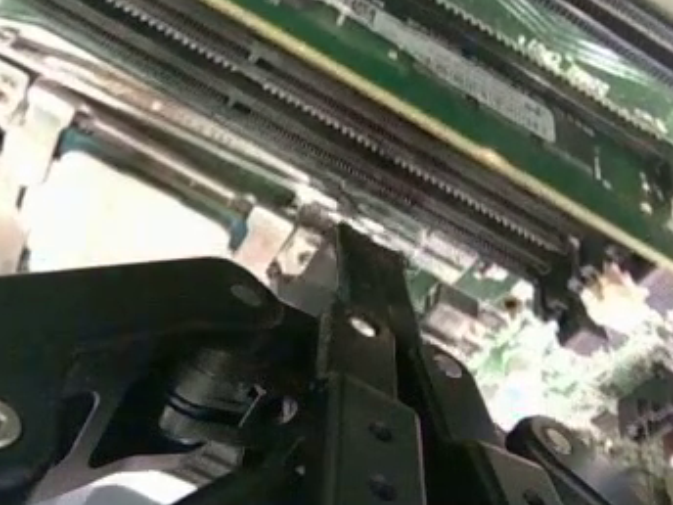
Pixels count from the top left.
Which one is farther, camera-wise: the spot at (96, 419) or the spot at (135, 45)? The spot at (135, 45).
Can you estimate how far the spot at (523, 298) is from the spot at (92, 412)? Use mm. 104 mm.
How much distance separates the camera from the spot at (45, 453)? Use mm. 71 mm.
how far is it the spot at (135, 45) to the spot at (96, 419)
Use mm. 74 mm.
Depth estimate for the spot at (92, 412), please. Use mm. 98 mm.
